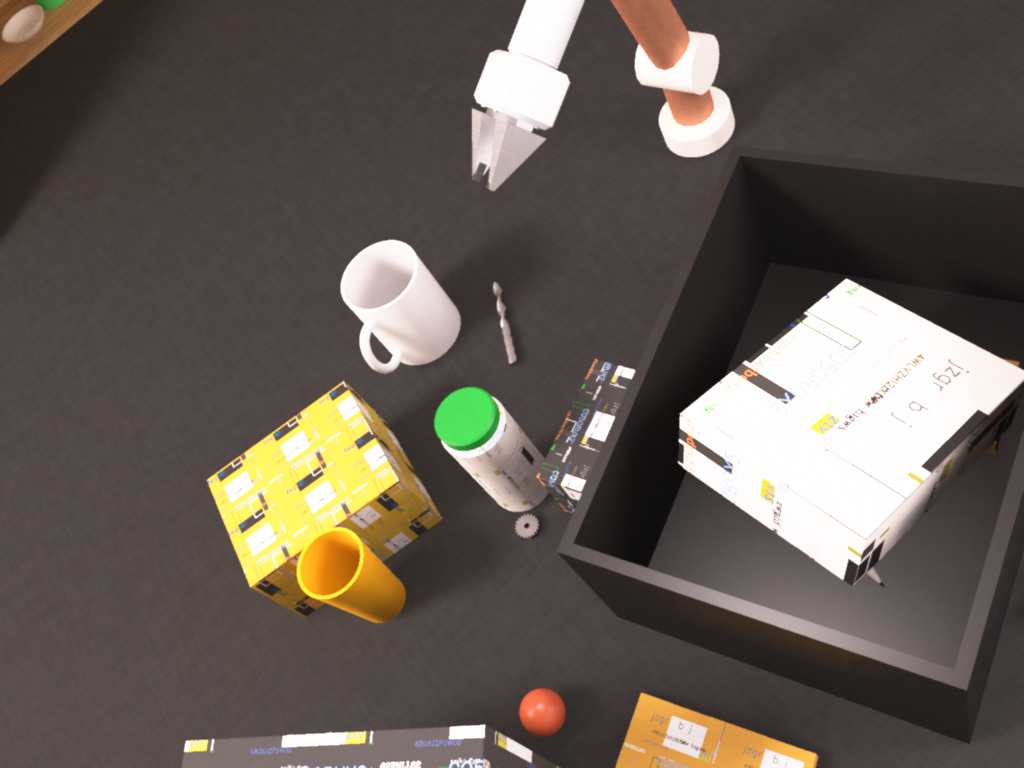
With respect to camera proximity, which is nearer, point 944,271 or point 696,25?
point 944,271

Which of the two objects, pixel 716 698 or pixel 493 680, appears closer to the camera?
pixel 716 698

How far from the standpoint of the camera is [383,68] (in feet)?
4.766

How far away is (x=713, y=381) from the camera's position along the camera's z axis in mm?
1004

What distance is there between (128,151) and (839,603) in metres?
1.214

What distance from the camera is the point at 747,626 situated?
0.767 meters

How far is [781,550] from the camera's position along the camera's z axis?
0.925 metres

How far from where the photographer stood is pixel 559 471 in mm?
953

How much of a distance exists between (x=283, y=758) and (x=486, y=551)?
0.309 meters

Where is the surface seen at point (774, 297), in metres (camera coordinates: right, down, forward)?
(0.260, -0.086, 1.050)

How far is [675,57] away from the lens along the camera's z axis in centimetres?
106.3

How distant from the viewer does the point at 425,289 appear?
43.67 inches

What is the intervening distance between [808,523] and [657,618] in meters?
0.176

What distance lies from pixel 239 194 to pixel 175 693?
0.672m

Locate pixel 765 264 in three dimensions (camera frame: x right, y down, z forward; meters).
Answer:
(0.253, -0.119, 1.059)

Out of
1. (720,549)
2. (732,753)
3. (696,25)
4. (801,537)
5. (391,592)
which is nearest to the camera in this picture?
(801,537)

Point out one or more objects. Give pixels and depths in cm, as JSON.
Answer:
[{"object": "box", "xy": [319, 493], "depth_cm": 101.6}]

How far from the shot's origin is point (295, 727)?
3.339ft
